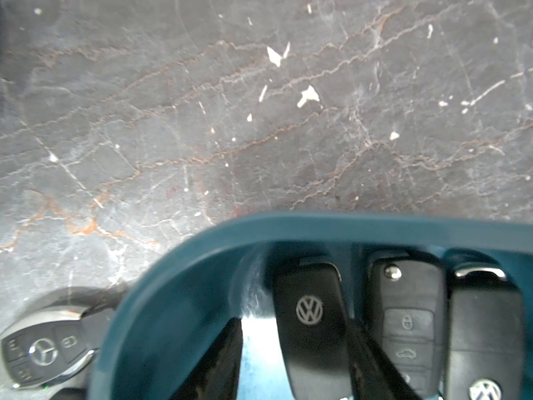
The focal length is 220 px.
**To tow the key at (310, 311) farther from the buttoned fob at (408, 321), which way should the robot drag it, left or right?**
left

**If someone looks at a mirrored copy of this photo, which side, right or left, should they search for the buttoned fob at (408, 321)?**
left

